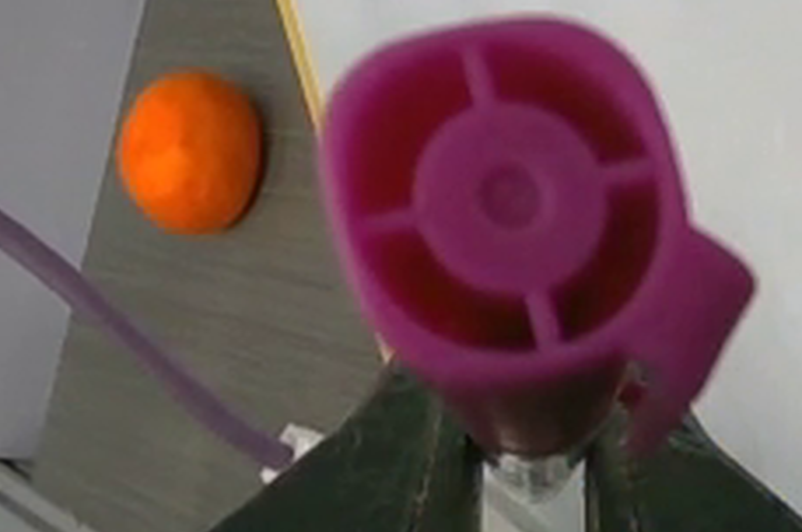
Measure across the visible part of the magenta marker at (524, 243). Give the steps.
True size ≈ 1.8 cm
Endpoints: (376, 324), (675, 162)
Size in pixels = sqrt((675 - 376)^2 + (324 - 162)^2) = 340 px
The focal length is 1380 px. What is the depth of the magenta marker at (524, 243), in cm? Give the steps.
Depth = focal length * true size / size in pixels = 1380 * 1.8 / 340 = 7.3 cm
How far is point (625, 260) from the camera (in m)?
0.073
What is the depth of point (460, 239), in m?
0.070
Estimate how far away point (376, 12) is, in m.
0.372
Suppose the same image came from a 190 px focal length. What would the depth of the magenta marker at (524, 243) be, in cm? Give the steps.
Depth = focal length * true size / size in pixels = 190 * 1.8 / 340 = 1.0 cm
